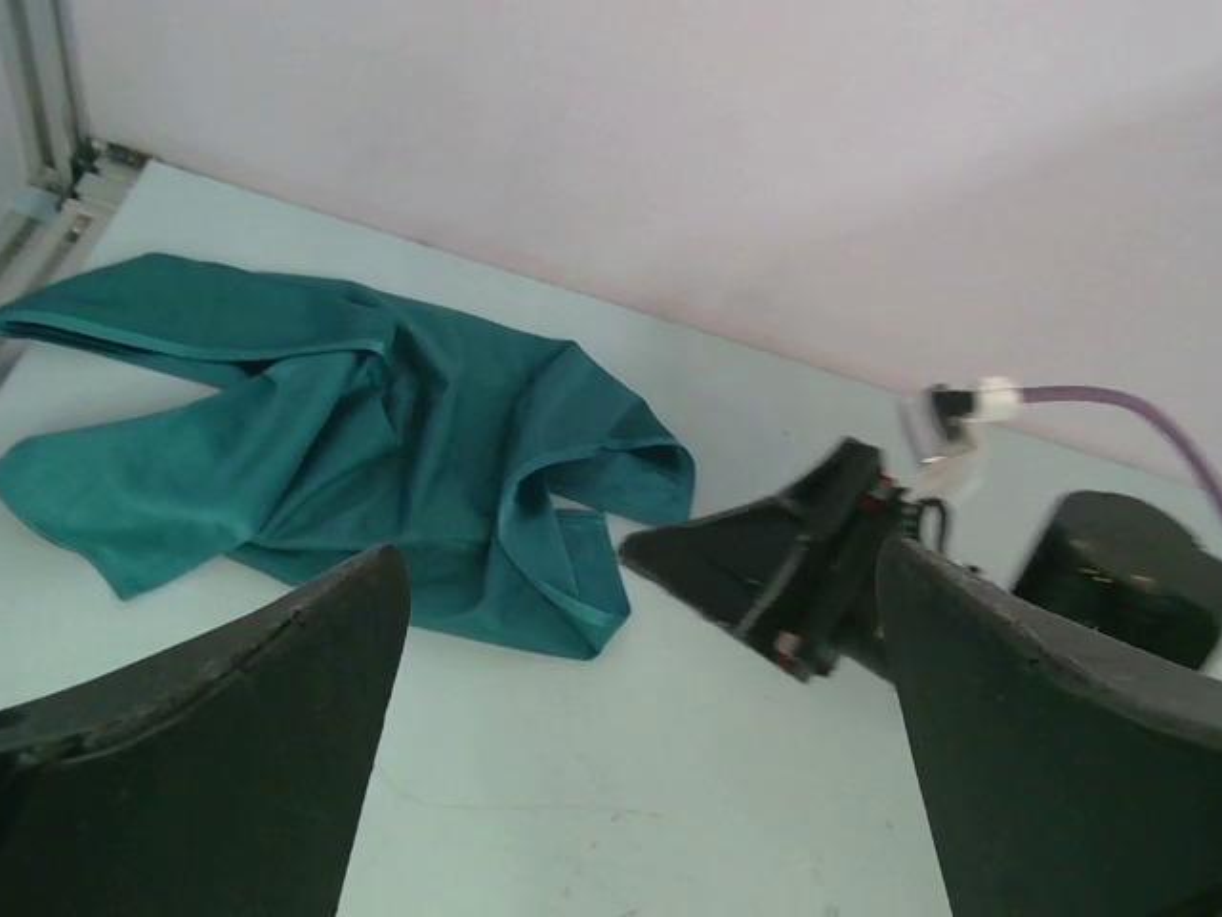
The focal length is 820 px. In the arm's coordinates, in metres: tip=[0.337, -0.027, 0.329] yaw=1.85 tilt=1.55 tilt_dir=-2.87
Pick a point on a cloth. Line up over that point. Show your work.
Cloth: pixel (396, 428)
Going straight down, the gripper lands at: (391, 891)
Offset right in the picture ≈ -0.046 m
Offset up in the picture ≈ 0.251 m
Picture right, in the arm's axes = (cos(yaw), sin(yaw)) = (cos(1.85), sin(1.85)) = (-0.276, 0.961)
Picture up, in the arm's axes = (-sin(yaw), cos(yaw)) = (-0.961, -0.276)
Move = offset right × picture right + offset up × picture up = -0.046 × (-0.276, 0.961) + 0.251 × (-0.961, -0.276) = (-0.229, -0.113) m
Target = tip + move = (0.337, -0.027) + (-0.229, -0.113) = (0.108, -0.140) m
Length of the move = √((-0.229)² + (-0.113)²) = 0.255 m
Lined up already (within 0.02 m)? 0.255 ≥ 0.02, so no
